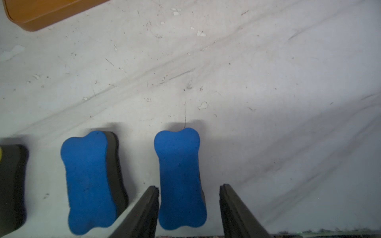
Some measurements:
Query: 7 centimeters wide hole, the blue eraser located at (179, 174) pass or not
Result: yes
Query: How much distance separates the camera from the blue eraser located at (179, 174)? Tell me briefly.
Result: About 10.5 centimeters from the camera.
